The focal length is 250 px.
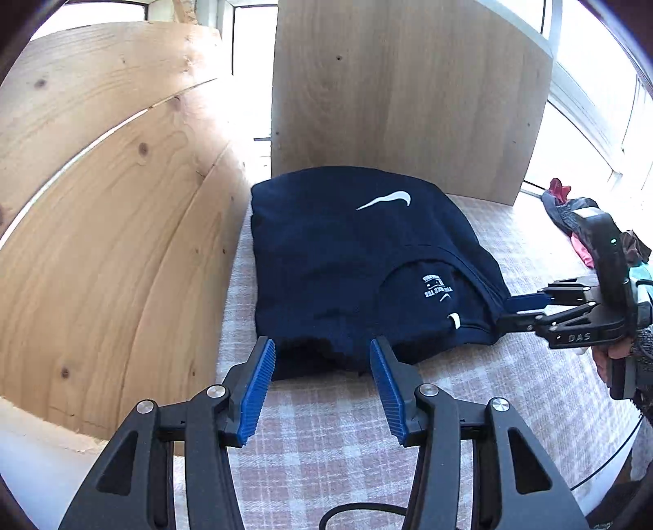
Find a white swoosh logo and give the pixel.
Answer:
[387,198]

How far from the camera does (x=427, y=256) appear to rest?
0.685 ft

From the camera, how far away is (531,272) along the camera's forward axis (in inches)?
11.73

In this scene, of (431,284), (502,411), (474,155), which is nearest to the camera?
(502,411)

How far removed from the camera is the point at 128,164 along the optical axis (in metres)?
0.127

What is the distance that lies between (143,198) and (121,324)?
9.5cm

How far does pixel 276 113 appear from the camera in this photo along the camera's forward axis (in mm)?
295

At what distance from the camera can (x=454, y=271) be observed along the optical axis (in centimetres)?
20.7

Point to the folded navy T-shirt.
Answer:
[335,261]

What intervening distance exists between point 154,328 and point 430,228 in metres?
0.259

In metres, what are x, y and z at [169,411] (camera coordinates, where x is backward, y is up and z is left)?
(-0.071, -0.051, 0.058)

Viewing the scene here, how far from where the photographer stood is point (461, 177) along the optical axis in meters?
0.412

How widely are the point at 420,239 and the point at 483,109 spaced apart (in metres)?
0.342

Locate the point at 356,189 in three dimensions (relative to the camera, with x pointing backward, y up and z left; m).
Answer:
(-0.261, 0.094, -0.037)

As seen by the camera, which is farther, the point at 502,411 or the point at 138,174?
the point at 138,174

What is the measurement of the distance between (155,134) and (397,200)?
248 millimetres

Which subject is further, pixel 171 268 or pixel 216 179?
pixel 216 179

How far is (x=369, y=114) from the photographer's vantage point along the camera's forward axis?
12.41 inches

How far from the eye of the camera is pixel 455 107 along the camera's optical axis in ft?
1.011
